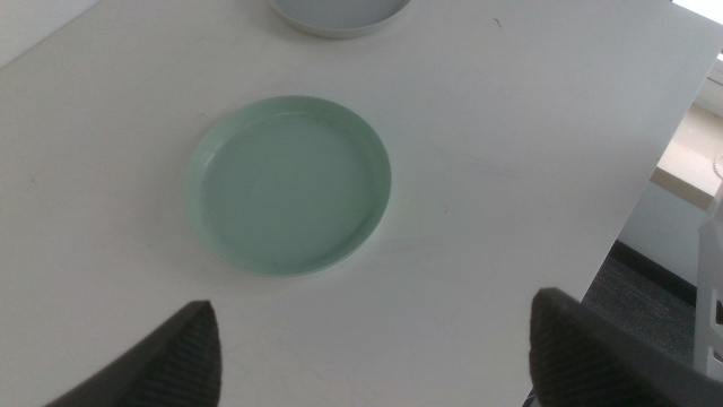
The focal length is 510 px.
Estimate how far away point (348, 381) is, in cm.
40.0
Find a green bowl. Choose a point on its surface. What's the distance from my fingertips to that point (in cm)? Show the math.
Where the fingertips would meet: pixel (383, 329), depth ≈ 11.9 cm
Green bowl: pixel (287, 182), depth ≈ 49.5 cm
Ahead = object depth − fingertip depth = 49.5 − 11.9 = 37.6 cm
Right of the fingertips ≈ -8.1 cm
Down from the fingertips ≈ -5.1 cm
Total distance = √(ahead² + right² + down²) = √(37.6² + (-8.1)² + (-5.1)²) = 38.8 cm
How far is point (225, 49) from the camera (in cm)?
59.0
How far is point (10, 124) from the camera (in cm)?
53.1
